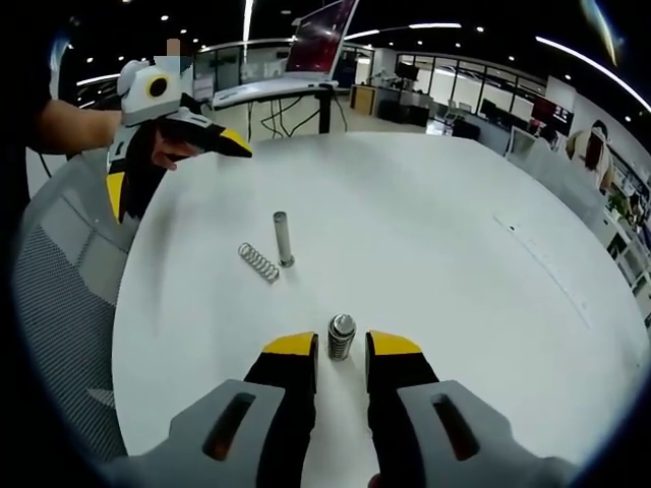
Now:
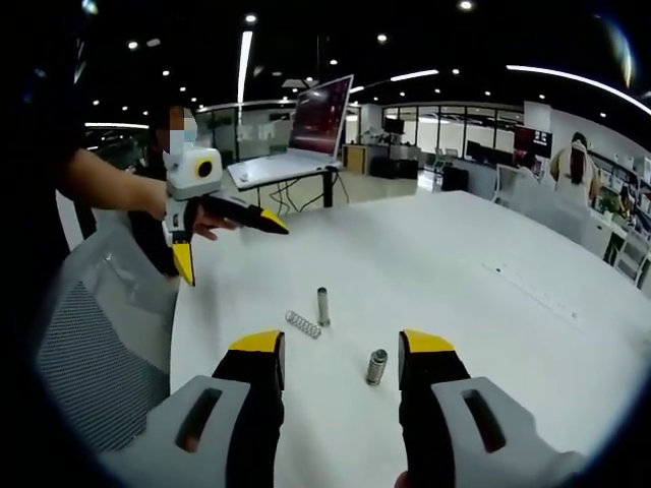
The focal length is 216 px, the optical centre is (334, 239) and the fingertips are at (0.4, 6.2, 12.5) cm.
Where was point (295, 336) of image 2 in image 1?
[247, 276]
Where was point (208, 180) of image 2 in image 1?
[161, 100]
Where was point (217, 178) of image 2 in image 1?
[174, 97]
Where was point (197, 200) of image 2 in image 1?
[153, 125]
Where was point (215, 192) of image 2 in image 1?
[172, 114]
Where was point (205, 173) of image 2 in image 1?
[159, 92]
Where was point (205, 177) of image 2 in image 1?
[159, 97]
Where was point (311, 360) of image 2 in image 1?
[264, 309]
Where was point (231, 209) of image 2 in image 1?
[189, 132]
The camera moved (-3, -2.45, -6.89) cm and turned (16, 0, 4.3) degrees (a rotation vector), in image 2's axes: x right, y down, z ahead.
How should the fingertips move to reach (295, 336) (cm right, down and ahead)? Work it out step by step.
Same point in image 1: (247, 276)
Lens distortion: small
With the camera's turn undone = (247, 276) rotated by (-16, 0, -4.3) degrees = (244, 350)
Shift in x = 244 − 295 = -51 px
Pixels from centre = 244 − 334 = -90 px
Depth = (focal length × move right − pixels from centre × move ahead) ÷ shift = (216 × (-3) − (-90) × (-6.89)) ÷ (-51) = (-648 − 620.1) ÷ (-51) = -1268.1 ÷ (-51) = 24.9 cm
Right of the camera ≈ -4.9 cm
Down from the camera ≈ 12.1 cm
Offset = (right, down, depth) − fingertips = (-4.9, 12.1, 24.9) − (0.4, 6.2, 12.5) = (-5.3, 5.9, 12.4) cm
Between the fingers? no
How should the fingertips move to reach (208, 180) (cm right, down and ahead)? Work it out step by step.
Same point in image 1: (161, 100)
Lens distortion: too large to triangulate
Estimated depth ≈ 23.4 cm
Right of the camera ≈ -16.1 cm
Down from the camera ≈ -7.6 cm
Offset = (right, down, depth) − fingertips = (-16.1, -7.6, 23.4) − (0.4, 6.2, 12.5) = (-16.5, -13.8, 10.9) cm
Between the fingers? no
